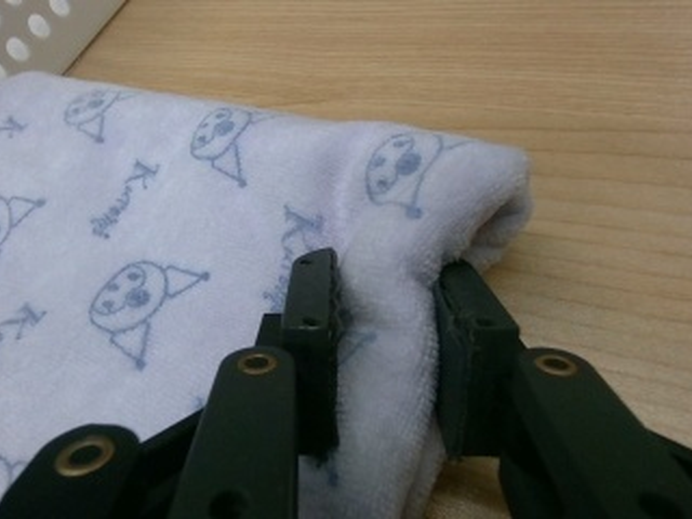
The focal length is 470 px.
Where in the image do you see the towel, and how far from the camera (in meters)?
[148, 217], 0.111 meters

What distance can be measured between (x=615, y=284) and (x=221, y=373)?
91mm

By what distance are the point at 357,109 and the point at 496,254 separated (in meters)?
0.075

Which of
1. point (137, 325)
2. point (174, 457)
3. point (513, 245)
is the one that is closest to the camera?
point (174, 457)

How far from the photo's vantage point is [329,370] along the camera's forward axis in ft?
0.230

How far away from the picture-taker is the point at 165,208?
111 mm

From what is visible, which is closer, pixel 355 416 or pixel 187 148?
pixel 355 416

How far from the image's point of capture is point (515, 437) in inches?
2.77

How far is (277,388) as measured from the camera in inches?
2.44

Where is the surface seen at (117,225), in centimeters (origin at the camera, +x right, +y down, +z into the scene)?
(-5.6, -0.8, 11.3)

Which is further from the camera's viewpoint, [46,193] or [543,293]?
[46,193]

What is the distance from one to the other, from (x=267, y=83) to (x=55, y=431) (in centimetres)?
13.6

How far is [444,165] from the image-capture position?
0.088 metres

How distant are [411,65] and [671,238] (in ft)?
0.317

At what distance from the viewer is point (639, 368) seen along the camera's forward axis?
0.099 metres

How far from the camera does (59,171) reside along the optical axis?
13.9 cm

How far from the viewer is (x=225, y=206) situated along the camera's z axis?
0.340 ft

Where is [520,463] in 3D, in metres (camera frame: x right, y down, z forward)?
(0.026, 0.030, 0.069)
